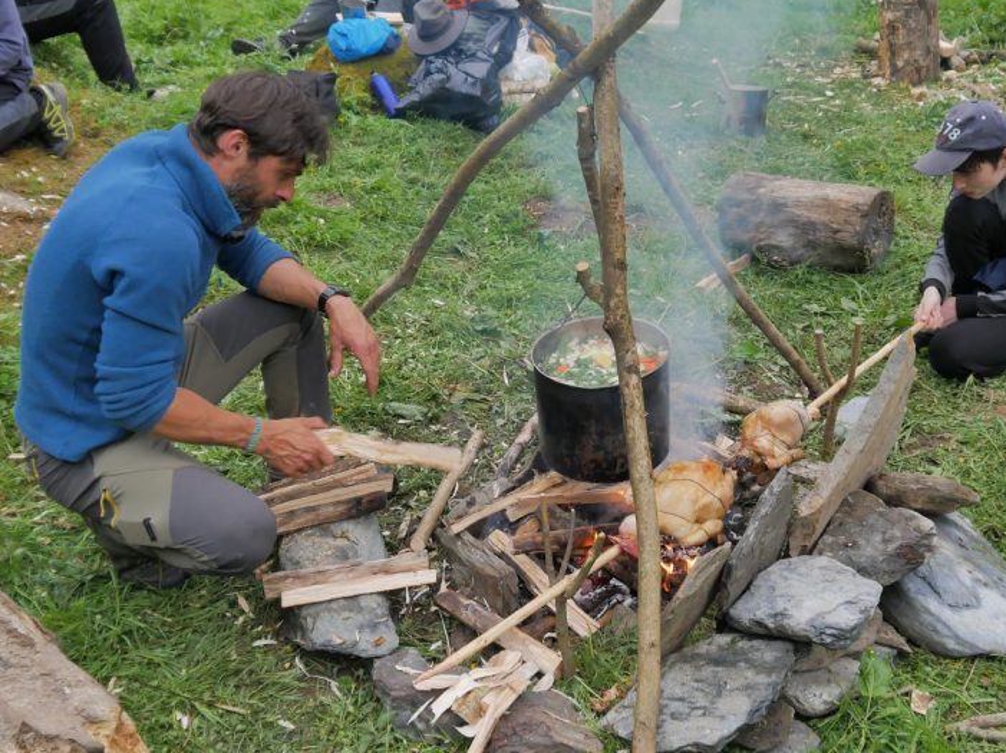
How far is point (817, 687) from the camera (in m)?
3.268
